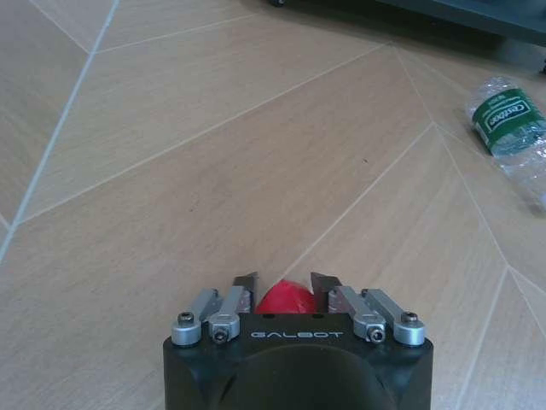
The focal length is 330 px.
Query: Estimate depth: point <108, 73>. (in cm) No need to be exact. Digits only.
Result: 31
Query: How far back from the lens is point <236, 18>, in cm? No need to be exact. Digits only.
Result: 44
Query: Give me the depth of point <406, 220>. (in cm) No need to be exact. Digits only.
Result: 31
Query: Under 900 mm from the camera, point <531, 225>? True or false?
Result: True
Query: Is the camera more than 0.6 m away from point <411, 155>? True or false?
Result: False
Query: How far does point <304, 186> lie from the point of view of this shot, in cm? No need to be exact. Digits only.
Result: 30
